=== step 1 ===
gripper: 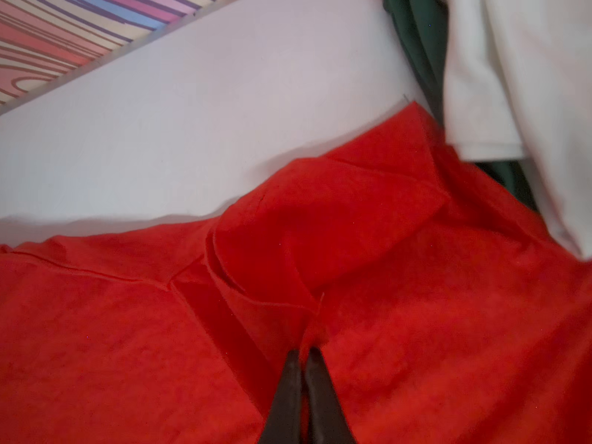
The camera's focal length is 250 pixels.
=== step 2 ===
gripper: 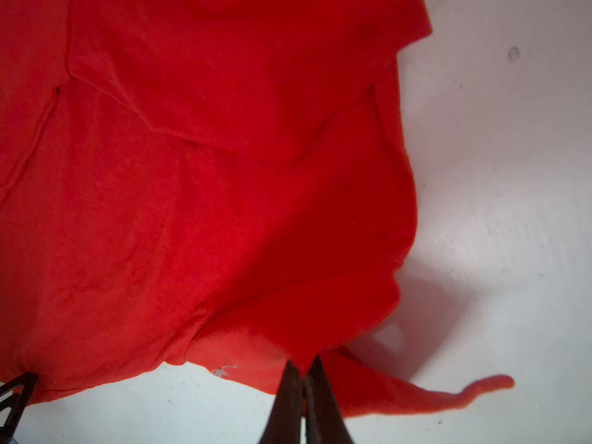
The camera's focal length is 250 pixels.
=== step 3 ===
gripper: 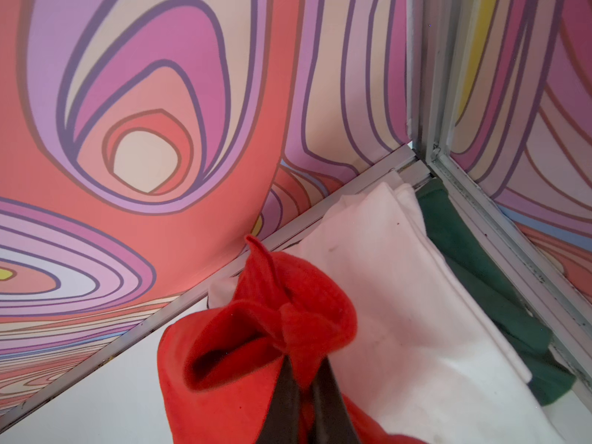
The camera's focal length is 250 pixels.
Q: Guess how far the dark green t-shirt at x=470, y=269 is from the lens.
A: 0.231m
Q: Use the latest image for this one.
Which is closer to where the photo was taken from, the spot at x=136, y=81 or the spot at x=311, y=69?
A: The spot at x=136, y=81
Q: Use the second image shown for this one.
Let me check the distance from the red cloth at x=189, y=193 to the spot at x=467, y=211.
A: 0.178m
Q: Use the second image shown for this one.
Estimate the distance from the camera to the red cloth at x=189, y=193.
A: 0.181m
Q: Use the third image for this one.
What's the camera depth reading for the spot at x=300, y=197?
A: 0.335m
